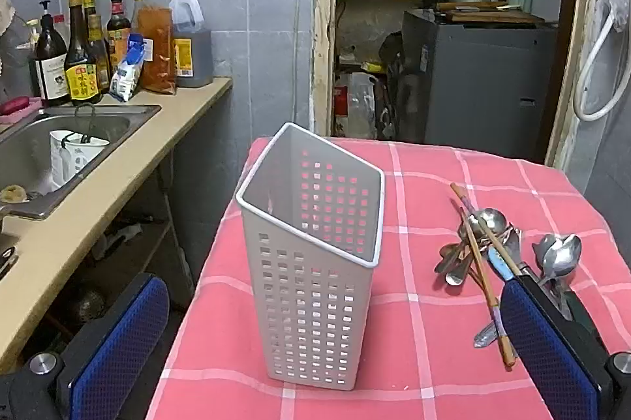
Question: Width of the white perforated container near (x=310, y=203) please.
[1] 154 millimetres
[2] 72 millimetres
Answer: 2

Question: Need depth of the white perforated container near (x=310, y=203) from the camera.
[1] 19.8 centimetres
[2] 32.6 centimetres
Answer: 2

